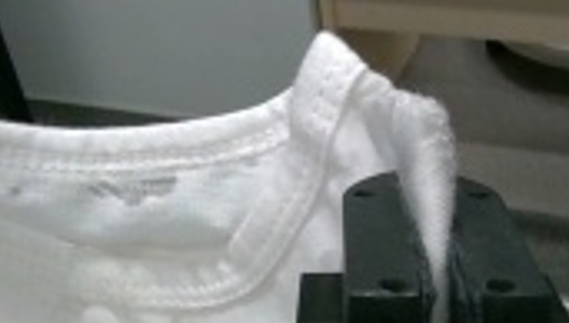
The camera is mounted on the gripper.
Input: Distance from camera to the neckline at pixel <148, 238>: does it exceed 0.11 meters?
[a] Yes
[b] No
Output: a
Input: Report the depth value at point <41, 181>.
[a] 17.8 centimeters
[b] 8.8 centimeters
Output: a
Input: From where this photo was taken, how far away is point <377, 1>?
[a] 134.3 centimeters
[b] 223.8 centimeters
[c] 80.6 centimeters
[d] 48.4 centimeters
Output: a
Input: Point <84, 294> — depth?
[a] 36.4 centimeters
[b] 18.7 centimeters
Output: b
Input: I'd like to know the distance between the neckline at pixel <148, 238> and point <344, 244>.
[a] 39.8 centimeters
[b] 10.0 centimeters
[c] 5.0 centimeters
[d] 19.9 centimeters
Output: b
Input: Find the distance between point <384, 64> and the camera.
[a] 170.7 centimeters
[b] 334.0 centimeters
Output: a
